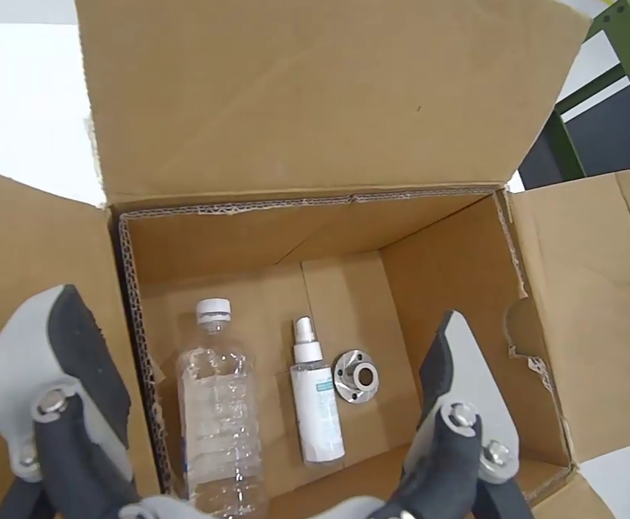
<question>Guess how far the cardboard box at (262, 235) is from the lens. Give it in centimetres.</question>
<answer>26.8 cm</answer>
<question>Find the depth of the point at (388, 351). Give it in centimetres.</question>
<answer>40.8 cm</answer>
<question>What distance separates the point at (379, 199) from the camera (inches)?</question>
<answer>10.3 in</answer>
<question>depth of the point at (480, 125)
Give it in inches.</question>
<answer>9.5 in</answer>
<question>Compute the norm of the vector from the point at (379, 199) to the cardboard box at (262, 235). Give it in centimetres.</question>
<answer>8.8 cm</answer>
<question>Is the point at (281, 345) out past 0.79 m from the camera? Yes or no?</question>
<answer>no</answer>
